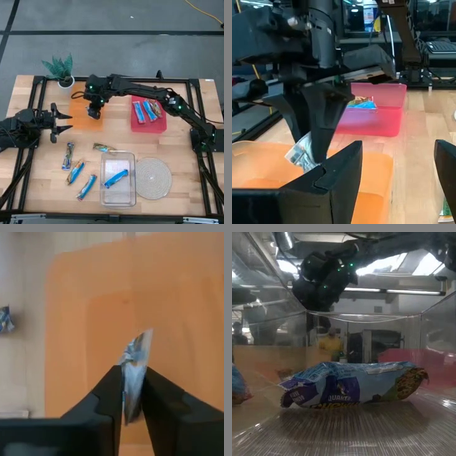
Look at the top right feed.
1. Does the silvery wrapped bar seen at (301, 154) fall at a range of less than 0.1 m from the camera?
no
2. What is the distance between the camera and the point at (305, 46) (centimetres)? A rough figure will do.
around 20 cm
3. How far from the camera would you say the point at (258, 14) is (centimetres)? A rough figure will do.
around 16 cm
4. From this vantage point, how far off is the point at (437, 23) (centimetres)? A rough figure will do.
around 305 cm
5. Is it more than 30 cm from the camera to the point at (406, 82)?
yes
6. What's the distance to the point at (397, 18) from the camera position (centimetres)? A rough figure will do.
around 50 cm
